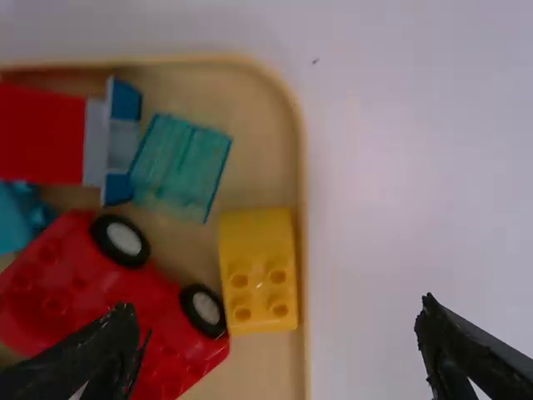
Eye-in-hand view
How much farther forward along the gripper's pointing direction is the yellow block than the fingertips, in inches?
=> Projected onto the approach axis, the distance from the fingertips to the yellow block comes to 1.7 inches.
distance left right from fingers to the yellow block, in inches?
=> Relative to the jaws, the side-to-side position of the yellow block is 0.3 inches left.
